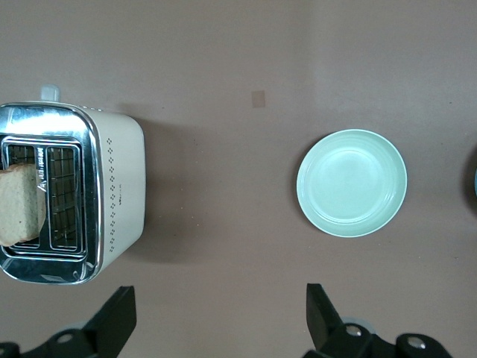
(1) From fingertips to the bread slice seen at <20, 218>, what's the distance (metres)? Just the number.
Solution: 0.350
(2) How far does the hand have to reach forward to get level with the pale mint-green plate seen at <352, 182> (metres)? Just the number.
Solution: 0.375
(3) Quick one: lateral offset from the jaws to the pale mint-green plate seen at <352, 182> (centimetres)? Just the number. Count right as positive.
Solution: 21.6
